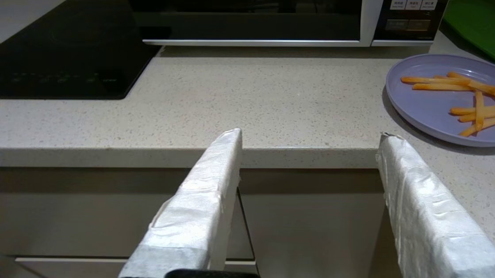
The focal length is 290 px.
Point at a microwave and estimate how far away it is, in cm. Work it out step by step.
Position in the image: (327, 20)
Opposite edges: (135, 20), (440, 20)
Size in the image = 440 − 135 = 305 px
Actual size ≈ 47.9 cm
Distance = focal length × actual size / size in the image = 290 × 47.9 / 305 = 45.5 cm
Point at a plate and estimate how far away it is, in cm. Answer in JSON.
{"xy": [433, 65], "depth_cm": 43.1}
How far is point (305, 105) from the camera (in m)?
0.383
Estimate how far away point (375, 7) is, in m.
0.413
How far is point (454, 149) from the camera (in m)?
0.335
